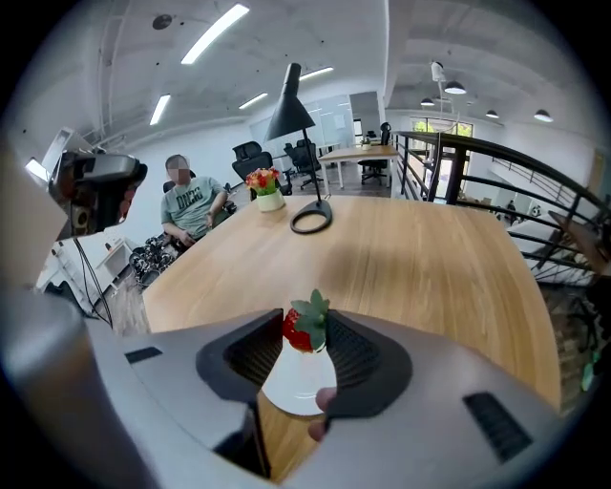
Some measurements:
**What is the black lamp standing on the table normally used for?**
It is normally used to light up a work surface.

**Depth estimate for the strawberry at [305, 324], please. Round it.**
0.10 m

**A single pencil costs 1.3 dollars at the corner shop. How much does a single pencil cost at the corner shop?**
A single pencil costs 1.3 dollars.

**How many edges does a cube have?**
A cube has 12 edges.

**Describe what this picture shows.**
A gripper holds a strawberry above a white plate at a wooden table with a black lamp and a pot of flowers, while a person sits to the left in an open office.

**What's the depth of the spot at [326, 333] in this frame? Round it.**
0.10 m

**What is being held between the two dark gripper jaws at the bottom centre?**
A red strawberry with green leaves

